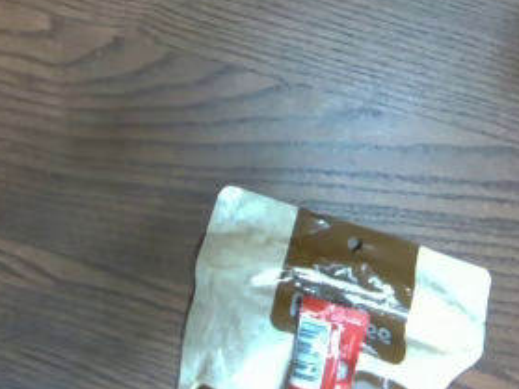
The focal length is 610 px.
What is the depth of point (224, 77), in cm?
33.3
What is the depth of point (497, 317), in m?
0.331
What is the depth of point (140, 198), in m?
0.329
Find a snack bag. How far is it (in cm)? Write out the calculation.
Location: (291, 261)
Edges: (187, 315), (474, 362)
Span in pixels = sqrt((474 - 187)**2 + (362 - 315)**2) = 291 px
Actual span ~ 15.3 cm
Distance = focal length * actual span / span in pixels = 610 * 15.3 / 291 = 32.1 cm
